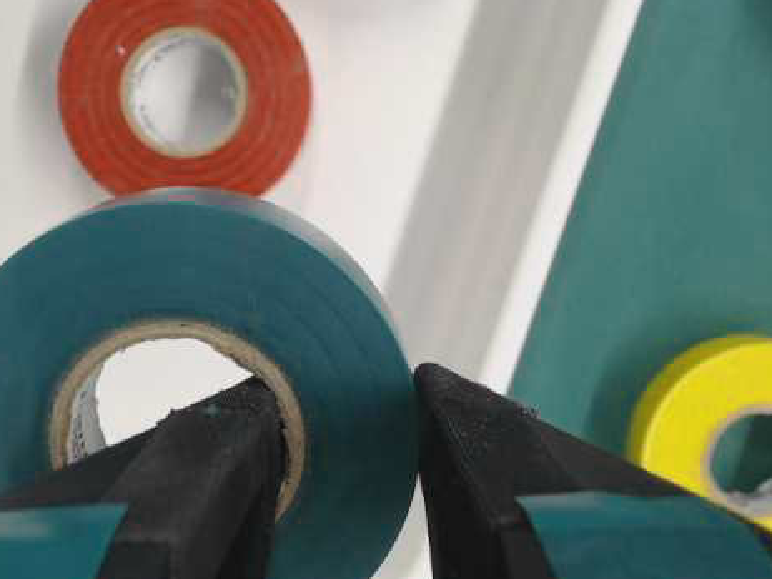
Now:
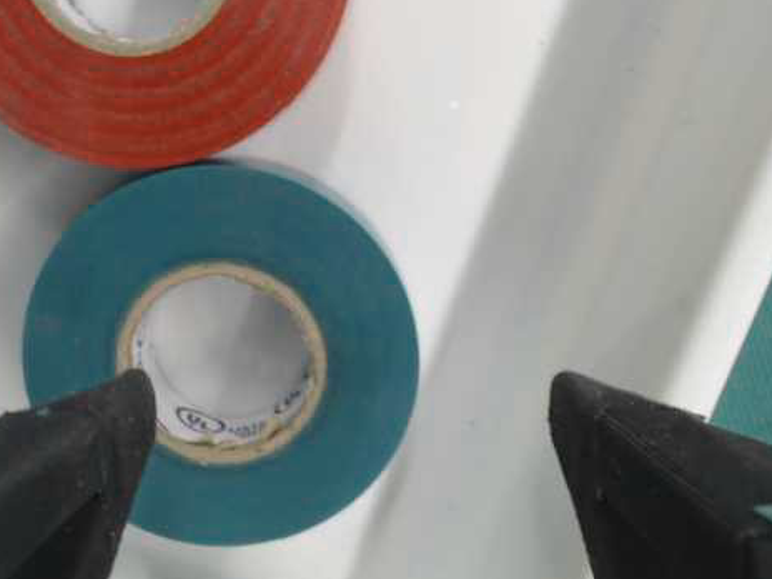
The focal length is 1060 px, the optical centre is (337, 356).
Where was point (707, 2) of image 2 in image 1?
[516, 121]
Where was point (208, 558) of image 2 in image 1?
hidden
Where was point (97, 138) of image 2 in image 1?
hidden
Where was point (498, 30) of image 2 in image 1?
[400, 138]
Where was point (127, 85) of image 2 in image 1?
[183, 173]
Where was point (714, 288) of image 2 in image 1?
[514, 280]
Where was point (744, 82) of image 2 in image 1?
[530, 166]
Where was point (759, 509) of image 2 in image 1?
on the gripper
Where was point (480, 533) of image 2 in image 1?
hidden
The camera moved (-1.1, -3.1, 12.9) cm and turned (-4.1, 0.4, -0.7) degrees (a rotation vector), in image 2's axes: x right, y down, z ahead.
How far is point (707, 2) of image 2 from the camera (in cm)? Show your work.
Match in image 1: (516, 121)
Lens distortion: small
Corrected for the turn = (516, 121) rotated by (4.1, -0.4, 0.7) degrees = (515, 43)
Disparity in x = 515 − 707 = -192 px
Pixels from centre = 515 − 337 = 178 px
Depth = (focal length × move right − pixels from centre × move ahead) ÷ disparity = (1060 × (-1.1) − 178 × 12.9) ÷ (-192) = (-1166 − 2296.2) ÷ (-192) = -3462.2 ÷ (-192) = 18.0 cm
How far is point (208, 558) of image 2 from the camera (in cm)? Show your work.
Match in image 1: hidden, so can't triangulate
Estimated depth ≈ 21.6 cm
